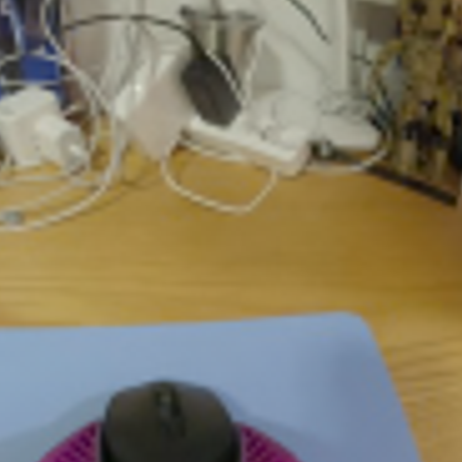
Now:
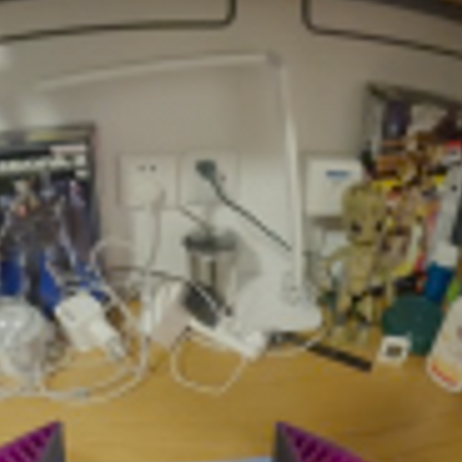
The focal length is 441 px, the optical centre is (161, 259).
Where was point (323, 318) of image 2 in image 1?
[382, 135]
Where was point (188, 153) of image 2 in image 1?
out of view
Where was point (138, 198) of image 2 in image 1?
out of view
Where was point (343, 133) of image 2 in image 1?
out of view
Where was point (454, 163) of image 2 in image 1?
out of view
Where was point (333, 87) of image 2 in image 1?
out of view
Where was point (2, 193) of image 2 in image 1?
out of view
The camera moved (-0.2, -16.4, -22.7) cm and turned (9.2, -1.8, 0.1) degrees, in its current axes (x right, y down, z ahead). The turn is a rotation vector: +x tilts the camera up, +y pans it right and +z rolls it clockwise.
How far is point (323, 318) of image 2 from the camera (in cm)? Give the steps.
Match in image 1: (382, 135)
Lens distortion: too large to triangulate
Depth by eye ≈ 67.0 cm
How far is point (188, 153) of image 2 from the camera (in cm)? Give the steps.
Match in image 1: out of view, so can't triangulate
Depth by eye ≈ 65.9 cm
